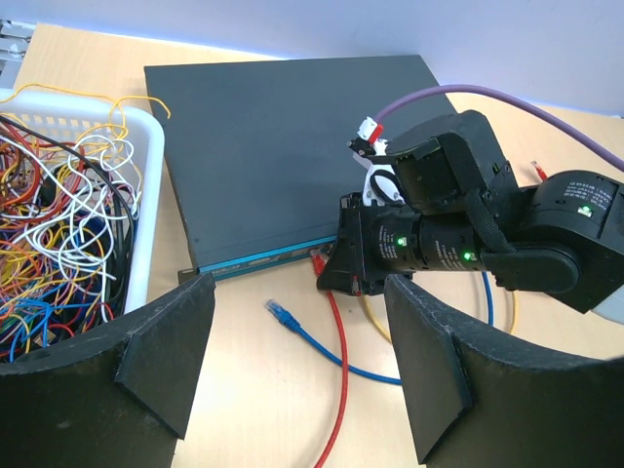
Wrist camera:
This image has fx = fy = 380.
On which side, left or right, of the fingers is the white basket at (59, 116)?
left

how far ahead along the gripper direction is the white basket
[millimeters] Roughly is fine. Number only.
226

